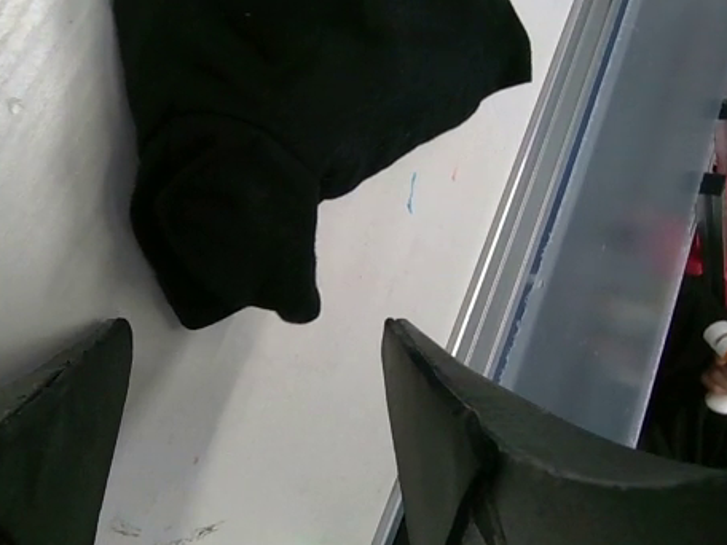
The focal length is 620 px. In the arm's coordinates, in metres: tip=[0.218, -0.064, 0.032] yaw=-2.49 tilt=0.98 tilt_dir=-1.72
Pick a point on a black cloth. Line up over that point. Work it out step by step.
Black cloth: pixel (311, 23)
Where the gripper would land: (220, 316)
Gap right in the image ≈ 0.007 m
Gap up in the image ≈ 0.070 m
Image right, in the arm's axes = (cos(yaw), sin(yaw)) = (cos(-2.49), sin(-2.49)) = (-0.795, -0.606)
Image up, in the arm's axes = (-sin(yaw), cos(yaw)) = (0.606, -0.795)
Move = gap right × image right + gap up × image up = 0.007 × (-0.795, -0.606) + 0.070 × (0.606, -0.795) = (0.037, -0.060) m
New position = tip + move = (0.218, -0.064) + (0.037, -0.060) = (0.255, -0.124) m
Length of the move = √(0.037² + (-0.060)²) = 0.070 m
Already lined up (within 0.02 m)? 0.070 ≥ 0.02, so no
